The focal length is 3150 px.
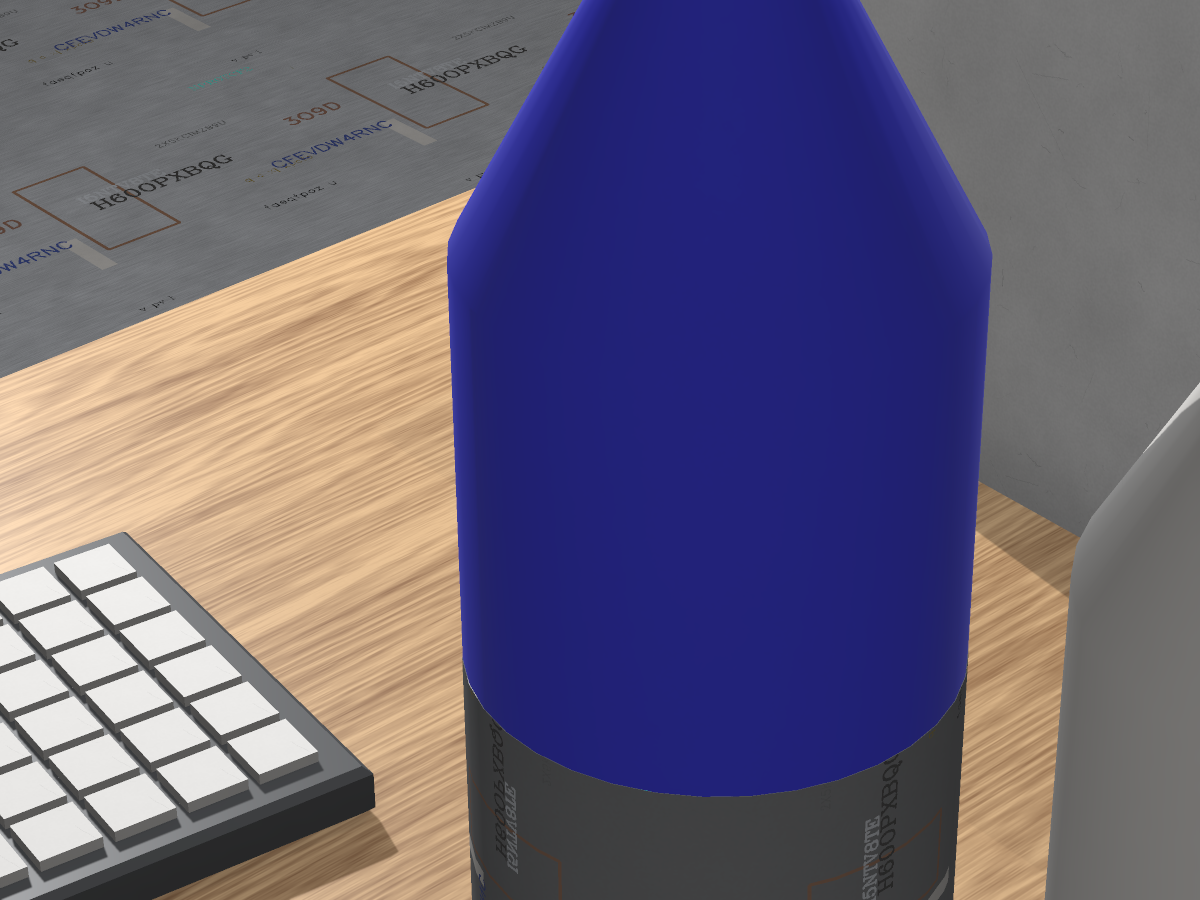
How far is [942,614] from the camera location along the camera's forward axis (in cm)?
51.6

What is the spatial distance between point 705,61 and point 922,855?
15.1 centimetres

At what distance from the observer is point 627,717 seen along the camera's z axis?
19.96 inches

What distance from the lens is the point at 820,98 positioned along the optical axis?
0.473 m

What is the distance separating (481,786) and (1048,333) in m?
0.340

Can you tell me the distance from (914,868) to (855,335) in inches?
4.36

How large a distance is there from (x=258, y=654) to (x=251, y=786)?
7.6cm

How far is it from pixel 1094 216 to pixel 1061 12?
54 millimetres

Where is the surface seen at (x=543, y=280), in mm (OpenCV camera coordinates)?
(-9, -26, 481)

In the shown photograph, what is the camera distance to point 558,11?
331.9 centimetres

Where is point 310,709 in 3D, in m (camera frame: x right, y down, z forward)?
(-0.073, 0.066, 0.796)

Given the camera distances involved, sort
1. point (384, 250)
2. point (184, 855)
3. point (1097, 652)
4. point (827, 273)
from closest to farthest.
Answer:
point (1097, 652) < point (827, 273) < point (184, 855) < point (384, 250)

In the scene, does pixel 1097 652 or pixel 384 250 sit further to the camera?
pixel 384 250

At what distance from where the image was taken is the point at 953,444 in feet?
1.640

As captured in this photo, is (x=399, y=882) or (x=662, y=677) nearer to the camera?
(x=662, y=677)

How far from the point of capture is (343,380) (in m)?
0.938

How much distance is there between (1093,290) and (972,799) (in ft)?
0.477

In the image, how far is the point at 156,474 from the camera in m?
0.893

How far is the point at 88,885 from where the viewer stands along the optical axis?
0.718 meters

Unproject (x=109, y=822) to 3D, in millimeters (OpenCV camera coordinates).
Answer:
(-114, 86, 730)

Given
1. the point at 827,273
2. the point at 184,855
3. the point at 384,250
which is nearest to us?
the point at 827,273

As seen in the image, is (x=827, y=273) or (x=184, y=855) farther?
(x=184, y=855)

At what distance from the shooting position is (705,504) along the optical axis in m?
0.483
